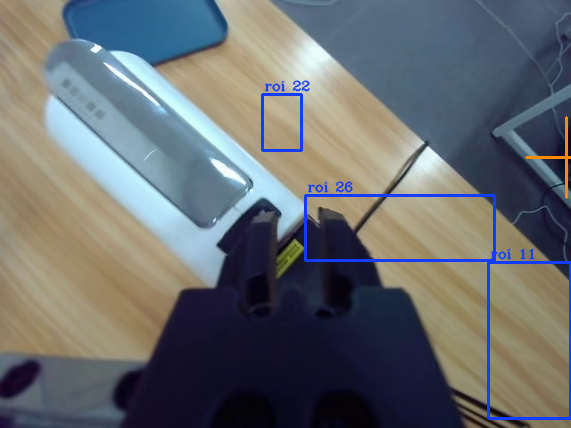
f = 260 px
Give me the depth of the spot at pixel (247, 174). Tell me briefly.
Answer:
The camera is 195 mm from the spot at pixel (247, 174).
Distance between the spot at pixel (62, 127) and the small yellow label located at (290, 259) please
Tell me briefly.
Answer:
They're about 198 mm apart.
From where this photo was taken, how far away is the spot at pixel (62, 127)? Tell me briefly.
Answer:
Close to 187 mm.
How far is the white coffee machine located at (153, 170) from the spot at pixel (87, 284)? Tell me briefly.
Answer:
Around 276 mm, point to point.
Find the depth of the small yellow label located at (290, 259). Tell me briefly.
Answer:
I'd say 237 mm.
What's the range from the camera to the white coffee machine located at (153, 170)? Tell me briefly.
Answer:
181 mm.
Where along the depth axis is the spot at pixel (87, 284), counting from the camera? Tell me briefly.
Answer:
354 mm or so.
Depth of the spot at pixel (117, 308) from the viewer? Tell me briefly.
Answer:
355 mm.
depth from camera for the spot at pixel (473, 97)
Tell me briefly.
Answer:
I'd say 1507 mm.
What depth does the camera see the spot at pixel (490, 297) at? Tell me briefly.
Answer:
Roughly 454 mm from the viewpoint.
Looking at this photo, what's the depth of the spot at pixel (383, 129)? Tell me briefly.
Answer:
It's about 479 mm away.
